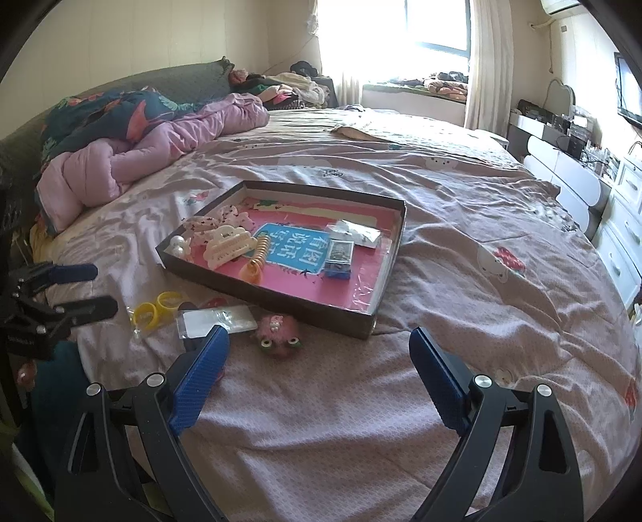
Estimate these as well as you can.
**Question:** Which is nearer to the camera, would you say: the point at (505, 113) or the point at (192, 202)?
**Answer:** the point at (192, 202)

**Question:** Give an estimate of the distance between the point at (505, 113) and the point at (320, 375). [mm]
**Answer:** 3012 millimetres

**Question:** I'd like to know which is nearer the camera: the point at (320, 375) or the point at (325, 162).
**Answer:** the point at (320, 375)

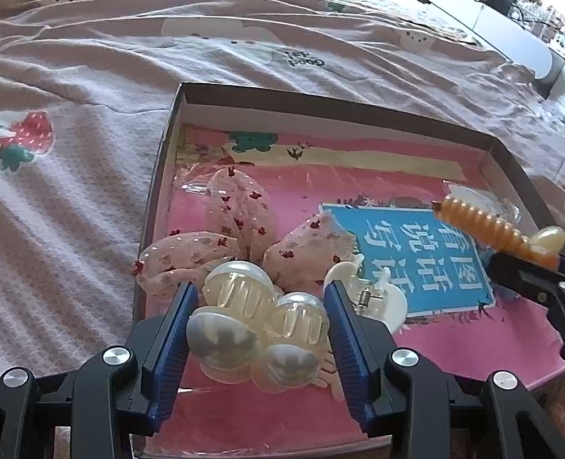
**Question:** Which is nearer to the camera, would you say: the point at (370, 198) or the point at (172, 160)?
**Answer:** the point at (172, 160)

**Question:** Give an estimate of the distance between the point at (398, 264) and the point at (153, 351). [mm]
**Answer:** 167 millimetres

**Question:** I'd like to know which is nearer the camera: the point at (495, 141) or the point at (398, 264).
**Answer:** the point at (398, 264)

